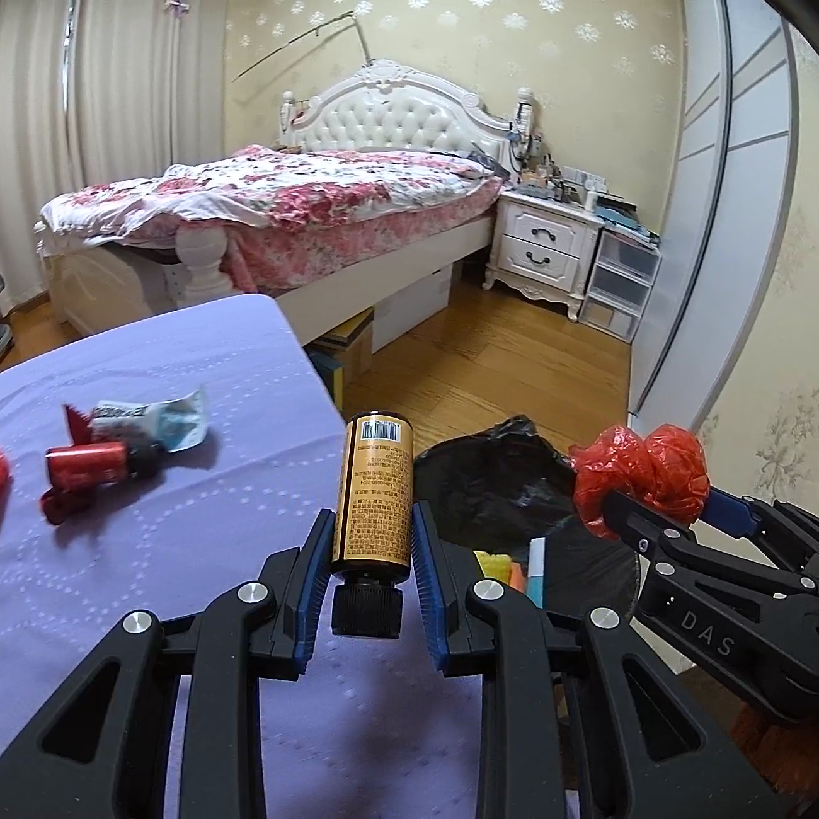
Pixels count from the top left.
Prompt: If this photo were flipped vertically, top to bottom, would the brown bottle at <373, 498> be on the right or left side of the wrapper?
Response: right

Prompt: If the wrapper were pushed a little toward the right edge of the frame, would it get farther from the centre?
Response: no

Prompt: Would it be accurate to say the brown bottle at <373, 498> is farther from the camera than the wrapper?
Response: no

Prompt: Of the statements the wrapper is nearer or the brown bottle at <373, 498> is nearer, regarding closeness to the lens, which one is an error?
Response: the wrapper is nearer

